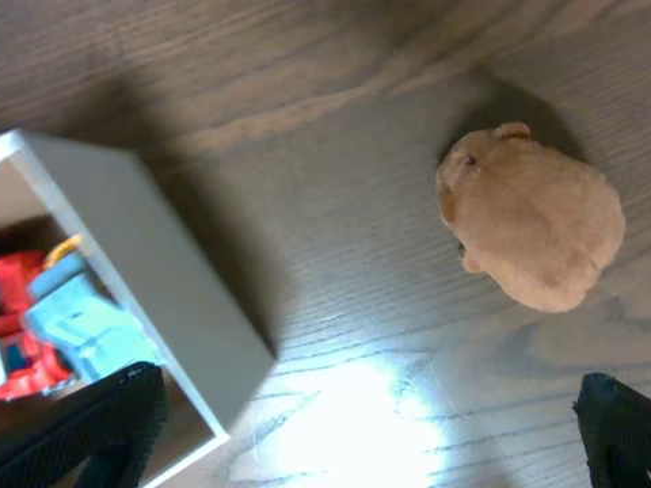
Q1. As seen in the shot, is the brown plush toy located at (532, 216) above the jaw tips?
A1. Yes.

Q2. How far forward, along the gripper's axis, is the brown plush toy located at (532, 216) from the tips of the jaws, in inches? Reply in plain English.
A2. The forward offset of the brown plush toy located at (532, 216) from the gripper's fingertips along the tool axis is 5.4 in.

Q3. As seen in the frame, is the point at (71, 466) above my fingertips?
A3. No.

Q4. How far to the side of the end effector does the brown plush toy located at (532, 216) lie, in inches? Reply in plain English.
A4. Measured left/right from the fingertips, the brown plush toy located at (532, 216) sits 3.3 in right.

